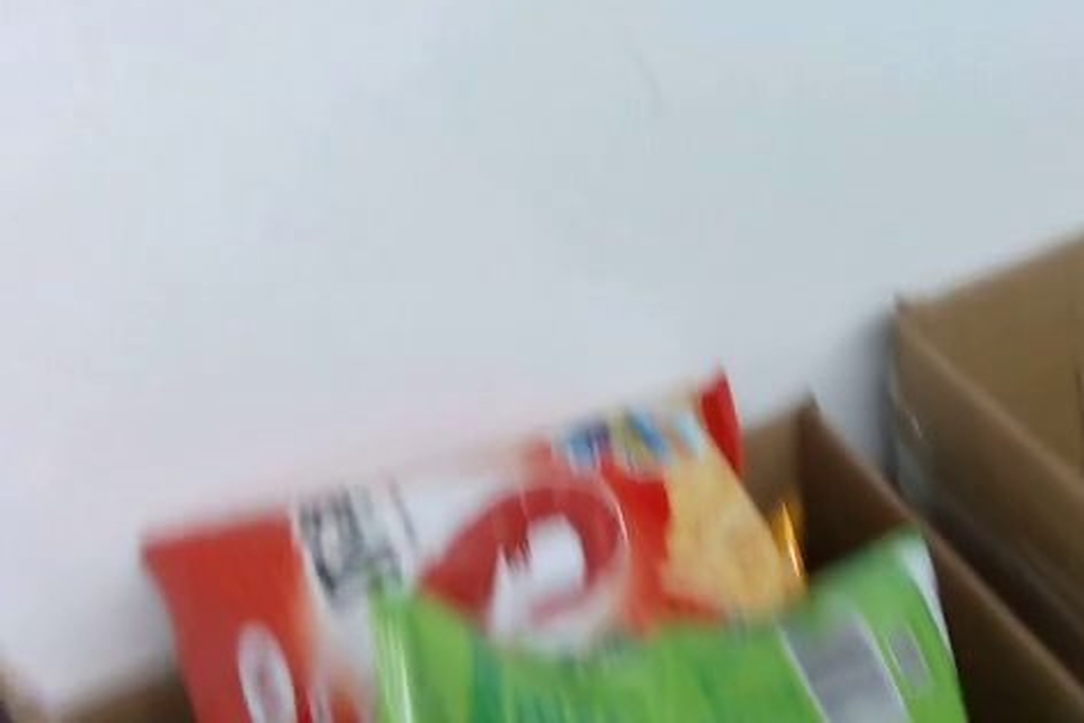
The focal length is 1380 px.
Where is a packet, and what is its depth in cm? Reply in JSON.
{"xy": [614, 522], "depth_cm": 44.7}
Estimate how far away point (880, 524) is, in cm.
51.7
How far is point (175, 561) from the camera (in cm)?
44.3
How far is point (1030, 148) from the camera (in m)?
0.580
